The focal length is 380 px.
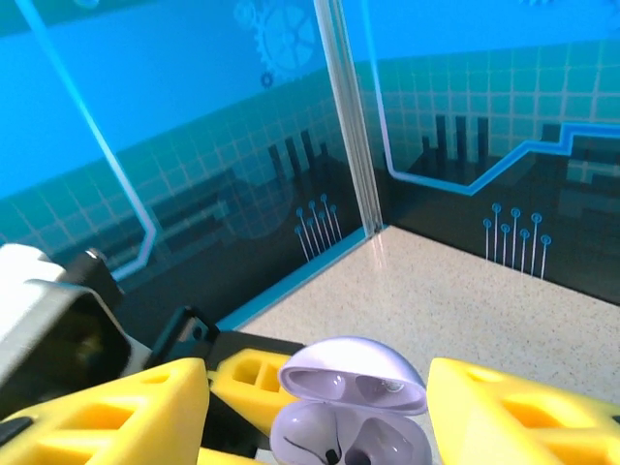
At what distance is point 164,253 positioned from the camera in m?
0.730

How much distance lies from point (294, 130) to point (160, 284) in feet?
1.389

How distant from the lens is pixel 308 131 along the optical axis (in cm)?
84.2

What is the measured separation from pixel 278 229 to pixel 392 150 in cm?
31.4

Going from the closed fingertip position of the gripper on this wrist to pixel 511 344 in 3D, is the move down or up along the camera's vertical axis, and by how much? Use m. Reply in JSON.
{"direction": "down", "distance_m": 0.138}

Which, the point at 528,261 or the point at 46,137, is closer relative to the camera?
the point at 46,137

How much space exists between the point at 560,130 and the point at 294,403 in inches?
24.11

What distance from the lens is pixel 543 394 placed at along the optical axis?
0.070 meters

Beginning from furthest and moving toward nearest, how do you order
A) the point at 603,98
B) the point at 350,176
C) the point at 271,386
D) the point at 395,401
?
1. the point at 350,176
2. the point at 603,98
3. the point at 271,386
4. the point at 395,401

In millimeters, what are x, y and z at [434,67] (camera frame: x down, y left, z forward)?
(-302, -220, 672)

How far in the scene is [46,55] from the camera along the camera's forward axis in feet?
1.787

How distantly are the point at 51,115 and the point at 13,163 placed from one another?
0.090 metres

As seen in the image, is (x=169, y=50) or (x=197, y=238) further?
(x=197, y=238)

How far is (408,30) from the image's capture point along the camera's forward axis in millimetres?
679

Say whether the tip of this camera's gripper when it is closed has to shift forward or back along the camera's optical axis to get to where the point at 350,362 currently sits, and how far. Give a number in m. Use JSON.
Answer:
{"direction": "forward", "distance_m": 0.020}

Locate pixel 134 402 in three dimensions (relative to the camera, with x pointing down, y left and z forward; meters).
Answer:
(0.031, 0.033, 0.070)

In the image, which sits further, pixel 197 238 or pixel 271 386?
pixel 197 238

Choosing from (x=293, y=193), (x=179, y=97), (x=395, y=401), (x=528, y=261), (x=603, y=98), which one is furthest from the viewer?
(x=293, y=193)

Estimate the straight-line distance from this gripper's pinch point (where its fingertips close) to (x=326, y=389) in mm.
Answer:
32

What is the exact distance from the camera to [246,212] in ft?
2.658

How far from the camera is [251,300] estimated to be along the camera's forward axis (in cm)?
87.9

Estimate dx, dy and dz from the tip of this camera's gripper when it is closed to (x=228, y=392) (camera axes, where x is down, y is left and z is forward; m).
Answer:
(0.020, 0.030, 0.038)

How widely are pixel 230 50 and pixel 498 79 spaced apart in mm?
466

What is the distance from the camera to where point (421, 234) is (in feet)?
2.998

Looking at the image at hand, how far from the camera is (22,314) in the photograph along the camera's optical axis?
0.101 metres

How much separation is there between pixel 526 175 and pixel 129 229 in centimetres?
69.7

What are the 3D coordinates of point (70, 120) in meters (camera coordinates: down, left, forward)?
(-0.180, 0.374, 0.583)
